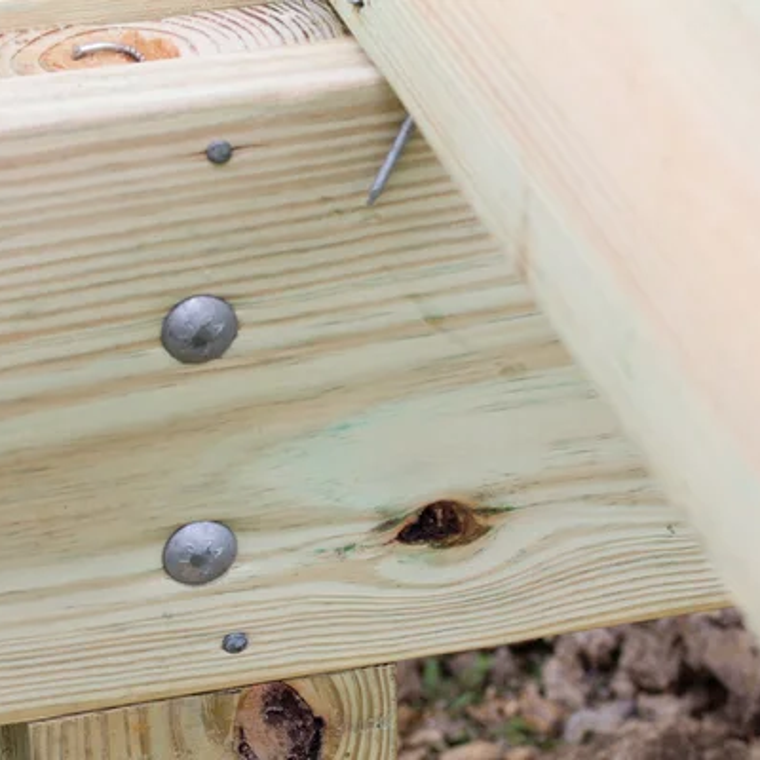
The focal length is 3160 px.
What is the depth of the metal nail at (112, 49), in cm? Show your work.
Edge pixels: (72, 51), (142, 55)
Actual span ~ 2.6 cm
Span in pixels = sqrt((142 - 72)**2 + (55 - 51)**2) = 70 px
Distance from the camera = focal length * actual span / span in pixels = 3160 * 2.6 / 70 = 117.4 cm
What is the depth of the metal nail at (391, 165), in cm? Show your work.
Edge pixels: (412, 117), (368, 206)
Actual span ~ 3.4 cm
Span in pixels = sqrt((412 - 368)**2 + (206 - 117)**2) = 99 px
Distance from the camera = focal length * actual span / span in pixels = 3160 * 3.4 / 99 = 108.5 cm
